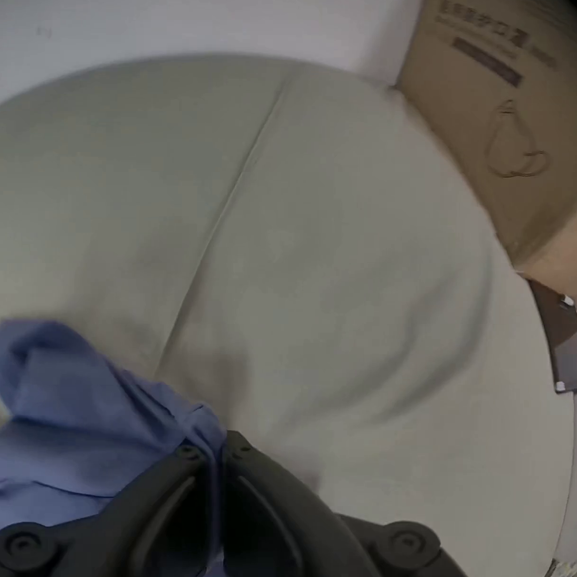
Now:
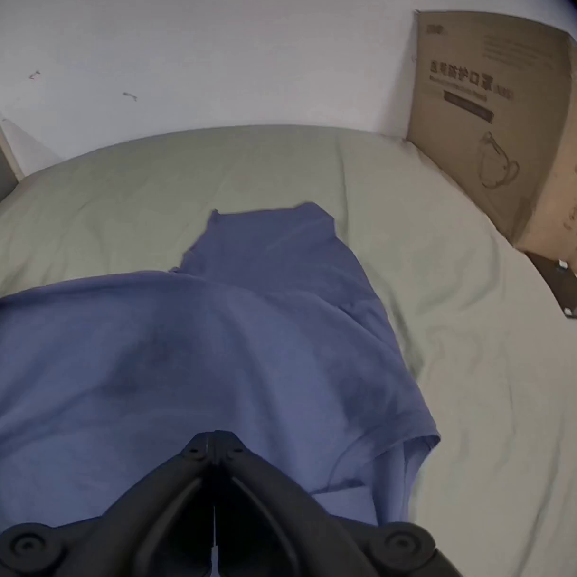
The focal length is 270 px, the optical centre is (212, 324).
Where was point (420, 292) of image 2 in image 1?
[302, 383]
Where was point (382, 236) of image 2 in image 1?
[276, 249]
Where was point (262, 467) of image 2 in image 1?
on the gripper
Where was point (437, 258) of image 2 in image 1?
[374, 298]
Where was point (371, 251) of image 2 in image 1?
[238, 285]
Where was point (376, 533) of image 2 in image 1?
on the gripper
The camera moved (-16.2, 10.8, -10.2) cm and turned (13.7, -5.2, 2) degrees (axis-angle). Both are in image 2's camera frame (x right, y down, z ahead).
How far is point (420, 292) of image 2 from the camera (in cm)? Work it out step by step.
Same point in image 1: (302, 383)
Lens distortion: too large to triangulate
Depth ≈ 24.6 cm
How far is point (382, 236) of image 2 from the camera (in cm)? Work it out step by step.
Same point in image 1: (276, 249)
Lens distortion: too large to triangulate
Depth ≈ 30.7 cm
